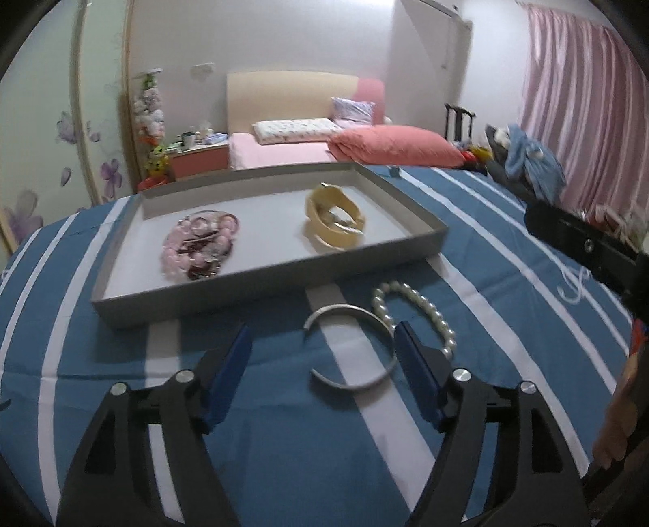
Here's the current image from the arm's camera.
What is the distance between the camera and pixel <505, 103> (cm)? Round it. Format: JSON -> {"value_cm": 167}
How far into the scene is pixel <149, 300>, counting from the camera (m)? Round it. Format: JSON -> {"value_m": 0.14}
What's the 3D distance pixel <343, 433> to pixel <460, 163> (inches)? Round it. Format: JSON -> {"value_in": 62}
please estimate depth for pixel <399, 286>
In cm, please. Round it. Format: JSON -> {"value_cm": 20}
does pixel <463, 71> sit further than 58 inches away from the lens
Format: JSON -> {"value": true}
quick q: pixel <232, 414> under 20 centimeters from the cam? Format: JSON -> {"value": true}
